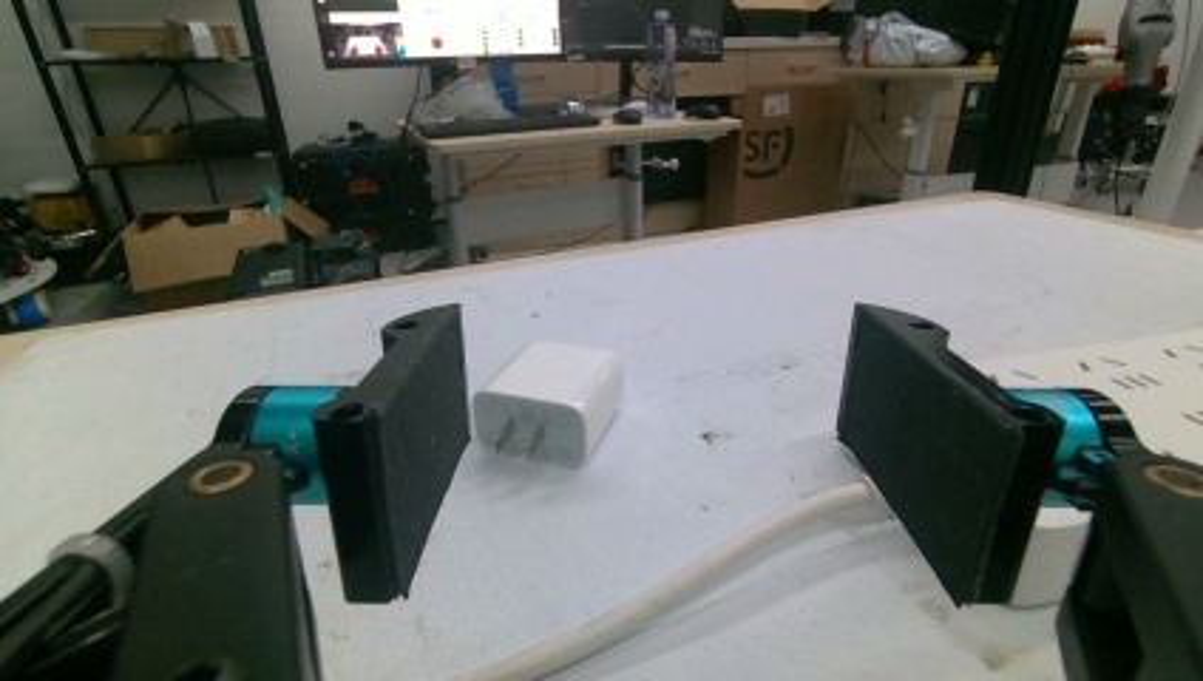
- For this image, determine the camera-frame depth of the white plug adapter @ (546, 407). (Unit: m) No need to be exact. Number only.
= 0.23
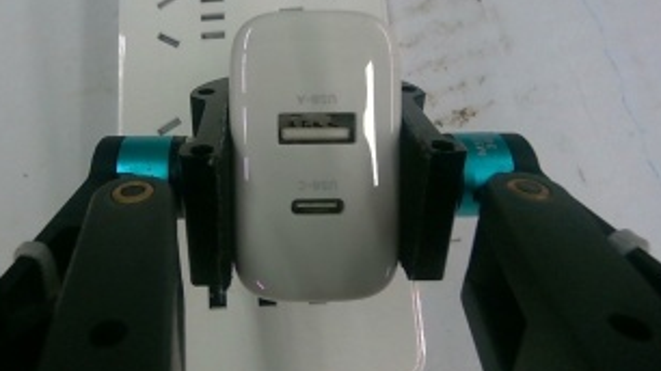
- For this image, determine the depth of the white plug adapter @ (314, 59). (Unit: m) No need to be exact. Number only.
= 0.09
